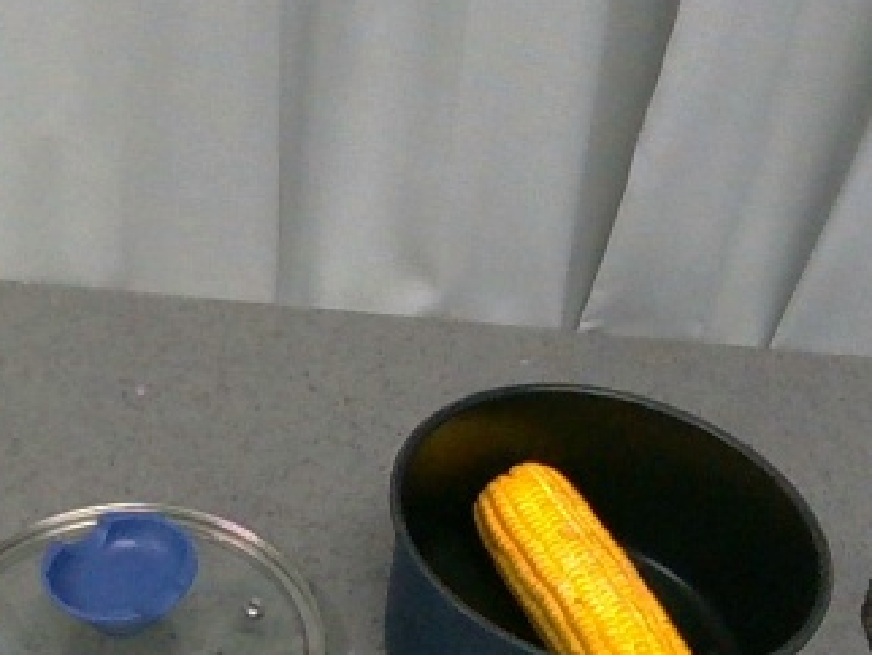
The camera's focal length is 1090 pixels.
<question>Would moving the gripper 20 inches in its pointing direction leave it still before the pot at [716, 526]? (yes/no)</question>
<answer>no</answer>
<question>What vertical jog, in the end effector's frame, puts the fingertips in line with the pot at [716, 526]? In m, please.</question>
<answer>Go 0.229 metres down.</answer>
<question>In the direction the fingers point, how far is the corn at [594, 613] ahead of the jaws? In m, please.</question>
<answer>Something like 0.230 metres.</answer>
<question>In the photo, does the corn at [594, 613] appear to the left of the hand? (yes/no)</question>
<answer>no</answer>
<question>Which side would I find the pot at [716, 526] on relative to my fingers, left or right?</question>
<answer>Right, judging by the image.</answer>
